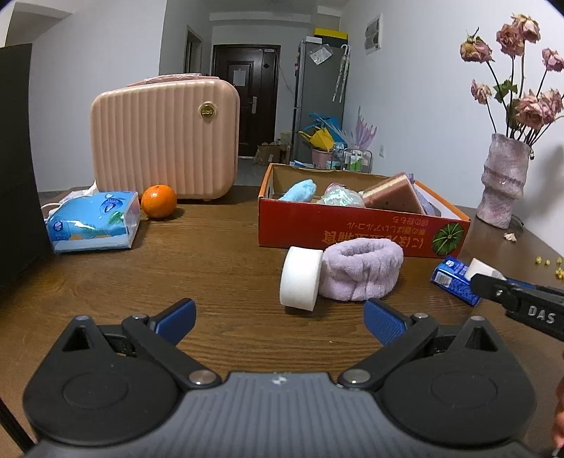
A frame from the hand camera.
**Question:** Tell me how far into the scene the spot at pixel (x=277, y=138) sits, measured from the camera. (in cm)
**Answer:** 456.9 centimeters

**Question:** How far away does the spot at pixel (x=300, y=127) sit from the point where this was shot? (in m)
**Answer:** 2.804 meters

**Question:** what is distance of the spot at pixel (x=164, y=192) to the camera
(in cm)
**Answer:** 40.8 centimeters

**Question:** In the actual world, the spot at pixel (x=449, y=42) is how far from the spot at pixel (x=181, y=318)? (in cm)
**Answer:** 148.4 centimeters

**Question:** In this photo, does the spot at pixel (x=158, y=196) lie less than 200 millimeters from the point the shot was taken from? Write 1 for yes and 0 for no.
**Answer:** 0

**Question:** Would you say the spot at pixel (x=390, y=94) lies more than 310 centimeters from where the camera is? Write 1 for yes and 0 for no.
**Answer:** 0

